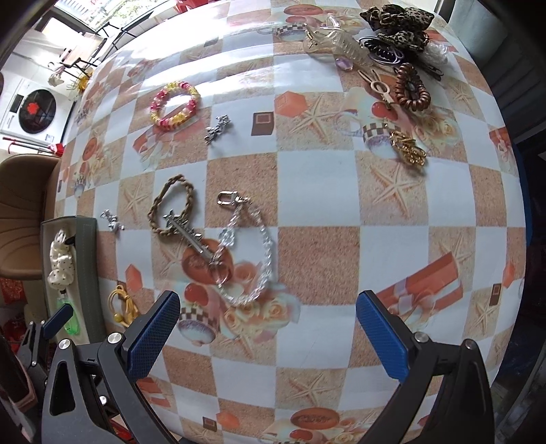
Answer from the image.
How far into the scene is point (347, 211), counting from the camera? 15.8 centimeters
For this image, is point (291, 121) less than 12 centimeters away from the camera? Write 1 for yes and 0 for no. 0
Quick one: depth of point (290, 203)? 16.7 centimeters
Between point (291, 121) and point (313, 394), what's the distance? 25.9 centimeters
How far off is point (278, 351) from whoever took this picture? 16.6 centimeters
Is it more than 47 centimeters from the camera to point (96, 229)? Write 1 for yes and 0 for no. 0
